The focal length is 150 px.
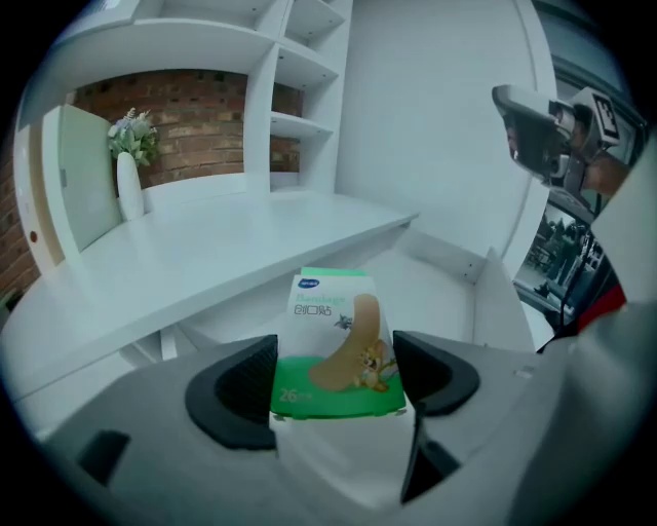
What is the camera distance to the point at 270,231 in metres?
0.197

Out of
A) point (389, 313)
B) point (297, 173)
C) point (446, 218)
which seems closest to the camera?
point (389, 313)

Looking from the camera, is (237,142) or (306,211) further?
(237,142)

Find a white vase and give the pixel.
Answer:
[127, 186]

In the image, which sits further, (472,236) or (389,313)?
(472,236)

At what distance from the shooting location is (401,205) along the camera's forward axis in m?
0.742

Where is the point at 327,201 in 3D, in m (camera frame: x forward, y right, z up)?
(0.423, -0.010, 0.170)

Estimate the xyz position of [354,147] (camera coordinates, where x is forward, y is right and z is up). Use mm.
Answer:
(791, 138, 676)

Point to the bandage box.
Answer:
[337,340]

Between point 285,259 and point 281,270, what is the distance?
1.2 centimetres

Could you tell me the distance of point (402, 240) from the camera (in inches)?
18.16

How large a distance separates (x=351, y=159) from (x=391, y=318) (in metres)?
0.926

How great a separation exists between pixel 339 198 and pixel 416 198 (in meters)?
0.441

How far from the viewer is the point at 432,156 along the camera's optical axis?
0.556 metres

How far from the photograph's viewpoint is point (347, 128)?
0.767m

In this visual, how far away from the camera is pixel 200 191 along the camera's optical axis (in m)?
0.437

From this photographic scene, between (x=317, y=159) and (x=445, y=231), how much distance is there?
2.196 ft

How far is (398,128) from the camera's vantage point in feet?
1.958

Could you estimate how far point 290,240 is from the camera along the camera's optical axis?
0.574 feet
